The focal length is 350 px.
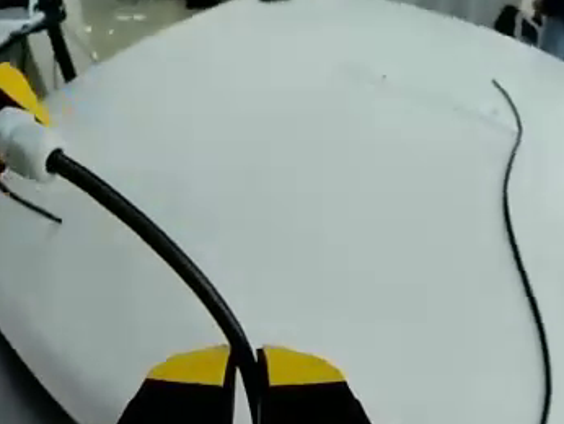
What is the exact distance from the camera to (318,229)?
321 millimetres

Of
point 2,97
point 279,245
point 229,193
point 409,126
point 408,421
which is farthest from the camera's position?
point 409,126

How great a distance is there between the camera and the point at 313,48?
60.4 centimetres

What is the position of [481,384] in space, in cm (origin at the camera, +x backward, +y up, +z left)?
(-21.7, -13.9, -16.3)

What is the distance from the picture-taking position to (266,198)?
1.135ft

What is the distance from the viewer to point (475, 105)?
487 millimetres

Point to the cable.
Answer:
[168, 248]

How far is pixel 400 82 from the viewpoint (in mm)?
520

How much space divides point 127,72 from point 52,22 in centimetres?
21.8

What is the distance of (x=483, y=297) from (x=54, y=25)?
2.671 ft

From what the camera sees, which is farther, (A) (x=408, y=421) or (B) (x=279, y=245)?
(B) (x=279, y=245)

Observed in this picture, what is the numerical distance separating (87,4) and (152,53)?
429.6 cm

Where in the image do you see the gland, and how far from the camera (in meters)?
(23, 149), 0.090 meters

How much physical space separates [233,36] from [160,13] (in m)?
3.145

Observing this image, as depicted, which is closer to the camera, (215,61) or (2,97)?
(2,97)

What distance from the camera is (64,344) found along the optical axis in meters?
0.230

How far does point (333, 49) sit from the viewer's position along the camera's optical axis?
1.977 ft

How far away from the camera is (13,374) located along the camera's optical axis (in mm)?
209

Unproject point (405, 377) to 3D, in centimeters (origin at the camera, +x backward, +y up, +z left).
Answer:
(-22.8, -12.5, -9.6)
